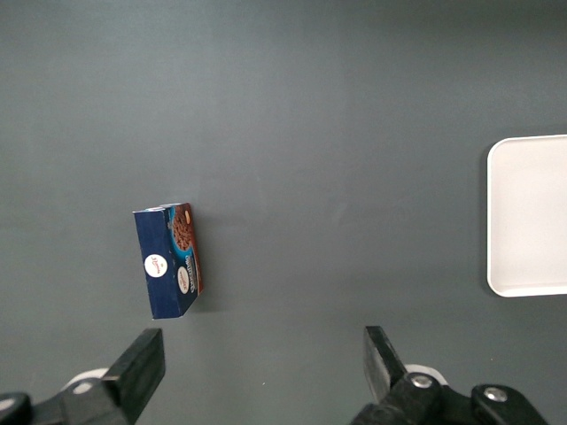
- If the box at (166, 232) and the round white logo at (156, 265) were moved into a crowded drawer, which would need the smaller clear patch, the box at (166, 232) or the round white logo at (156, 265)?
[1] the round white logo [2] the box
- 1
- Is the statement that the round white logo at (156, 265) outsizes the box at (166, 232) in real life untrue?
[1] yes [2] no
- 1
